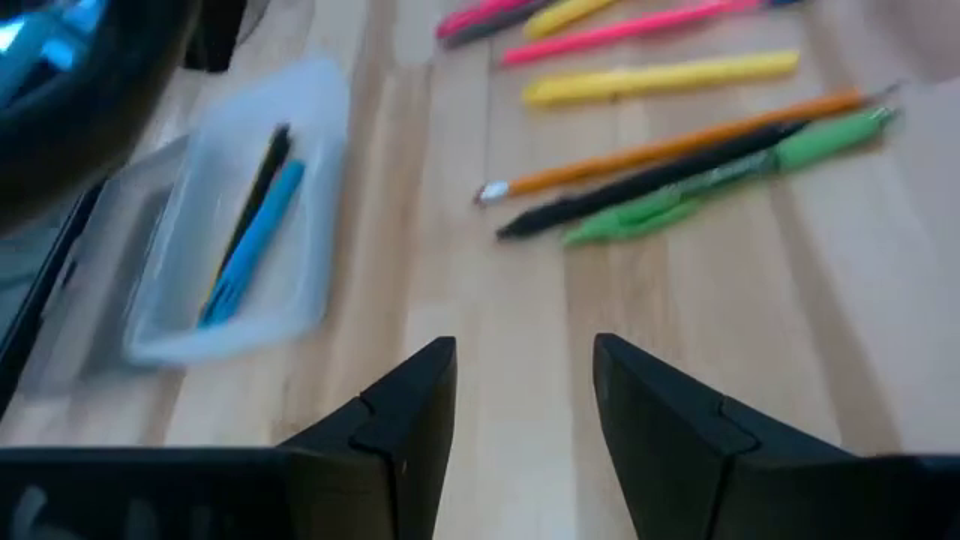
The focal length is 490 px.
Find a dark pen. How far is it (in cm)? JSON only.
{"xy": [567, 209], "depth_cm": 23.8}
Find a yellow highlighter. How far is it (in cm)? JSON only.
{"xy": [692, 75], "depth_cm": 24.2}
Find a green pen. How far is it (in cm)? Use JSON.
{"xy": [638, 218], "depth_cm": 22.0}
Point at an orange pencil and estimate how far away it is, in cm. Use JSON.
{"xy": [848, 99], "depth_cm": 20.3}
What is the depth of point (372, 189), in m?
0.320
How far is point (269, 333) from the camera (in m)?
0.271
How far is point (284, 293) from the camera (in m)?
0.309
